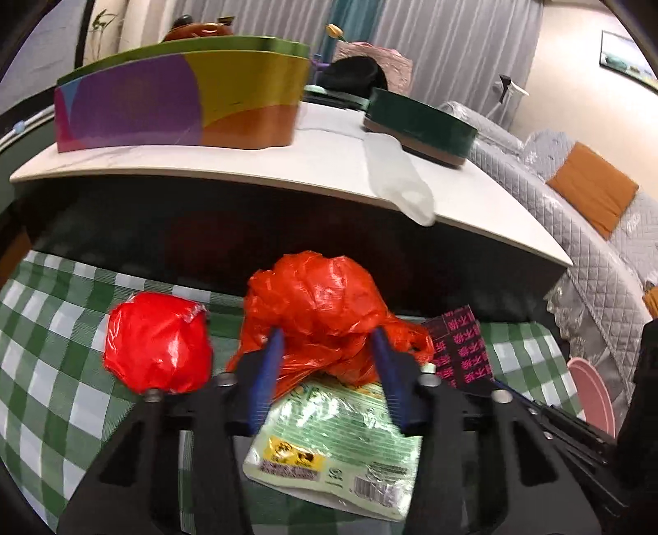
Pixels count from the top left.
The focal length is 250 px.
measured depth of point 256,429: 6cm
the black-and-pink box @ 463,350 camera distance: 16cm
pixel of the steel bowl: not in this picture
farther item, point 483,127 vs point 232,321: point 483,127
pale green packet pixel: 341,445
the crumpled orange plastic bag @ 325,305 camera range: 11cm
